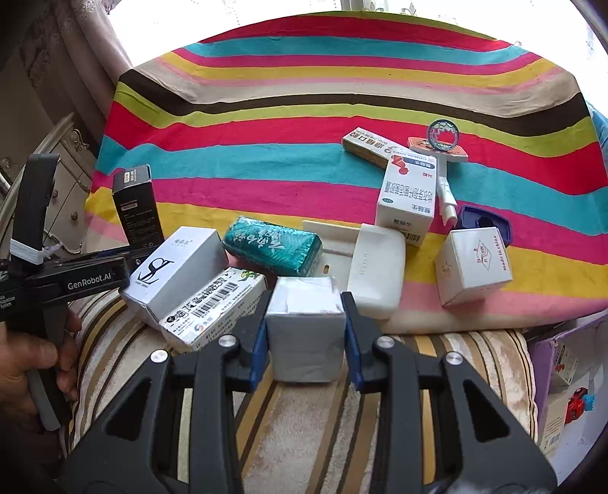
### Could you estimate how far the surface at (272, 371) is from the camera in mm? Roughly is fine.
The camera is separated from the surface at (272, 371) by 108 mm.

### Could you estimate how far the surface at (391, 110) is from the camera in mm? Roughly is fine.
The camera is separated from the surface at (391, 110) by 286 mm.

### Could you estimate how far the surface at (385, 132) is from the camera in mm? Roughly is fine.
The camera is separated from the surface at (385, 132) by 257 mm.

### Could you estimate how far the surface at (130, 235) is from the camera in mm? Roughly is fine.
The camera is separated from the surface at (130, 235) by 174 mm.

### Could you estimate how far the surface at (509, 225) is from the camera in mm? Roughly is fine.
The camera is separated from the surface at (509, 225) by 137 mm.

